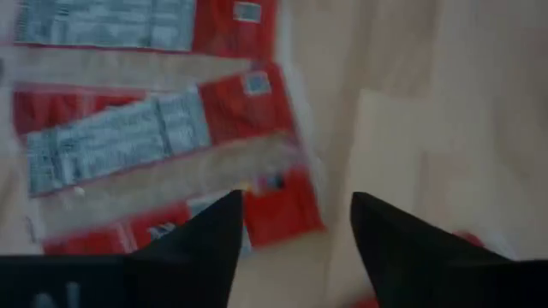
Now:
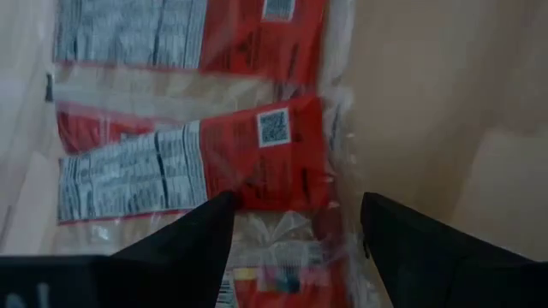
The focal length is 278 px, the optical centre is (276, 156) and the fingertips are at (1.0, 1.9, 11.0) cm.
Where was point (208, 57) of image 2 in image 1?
[198, 43]
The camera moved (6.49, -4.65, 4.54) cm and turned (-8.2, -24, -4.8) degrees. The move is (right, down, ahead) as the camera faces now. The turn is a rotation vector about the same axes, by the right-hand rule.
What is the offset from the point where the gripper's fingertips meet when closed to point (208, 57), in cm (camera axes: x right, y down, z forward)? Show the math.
Same point in image 1: (198, 43)
Lens distortion: small
Corrected for the turn = (198, 43) rotated by (8.2, 24, 4.8) degrees = (327, -5)
Parallax in x = 327 - 208 = 119 px
Pixels from centre = 327 - 276 = 51 px
Depth = (focal length * move right - pixels from centre * move ahead) / parallax = (278 * 6.49 - 51 * 4.54) / 119 = (1804.22 - 231.54) / 119 = 1572.68 / 119 = 13.2 cm
Right of the camera = (x - centre x) * depth / focal length = (208 - 276) * 13.2 / 278 = -3.2 cm
Down from the camera = (y - centre y) * depth / focal length = (57 - 156) * 13.2 / 278 = -4.7 cm
Offset = (right, down, depth) - fingertips = (-3.2, -4.7, 13.2) - (1.0, 1.9, 11.0) = (-4.2, -6.6, 2.2) cm
Between the fingers? no
